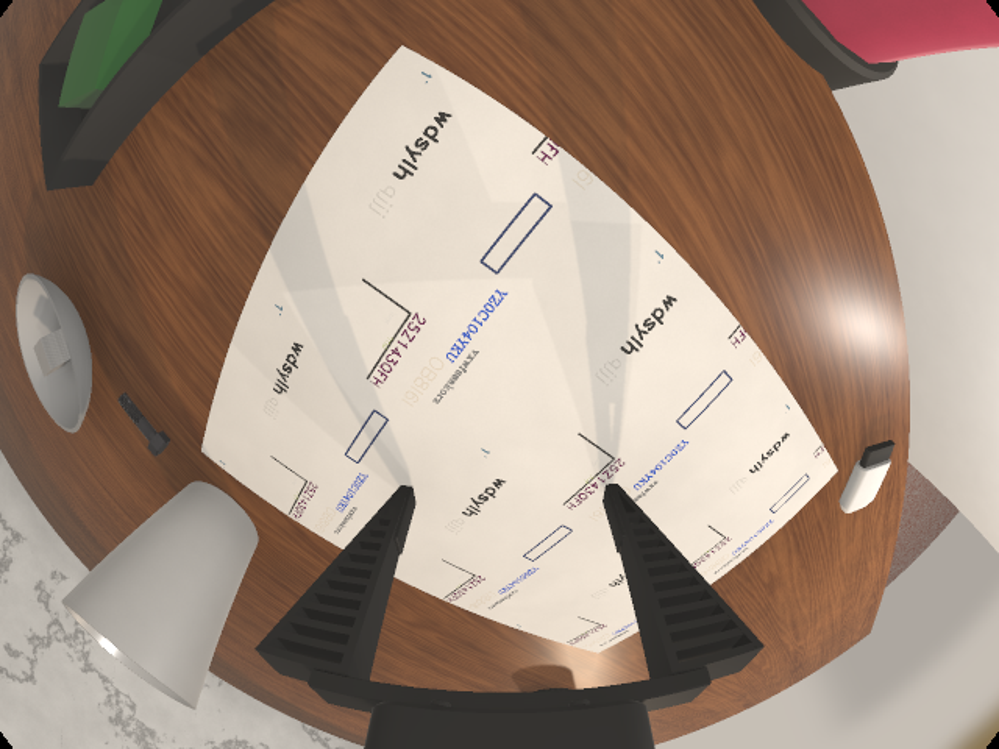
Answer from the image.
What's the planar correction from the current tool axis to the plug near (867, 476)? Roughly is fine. right: 0.22 m, down: 0.01 m
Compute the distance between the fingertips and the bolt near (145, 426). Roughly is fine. 0.20 m
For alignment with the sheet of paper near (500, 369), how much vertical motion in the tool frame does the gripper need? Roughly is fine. up: 0.06 m
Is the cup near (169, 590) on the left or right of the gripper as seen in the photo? left
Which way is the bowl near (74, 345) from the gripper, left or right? left
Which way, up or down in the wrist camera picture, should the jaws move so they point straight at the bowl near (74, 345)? up
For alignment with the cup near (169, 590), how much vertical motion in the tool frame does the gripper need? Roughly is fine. down: 0.02 m
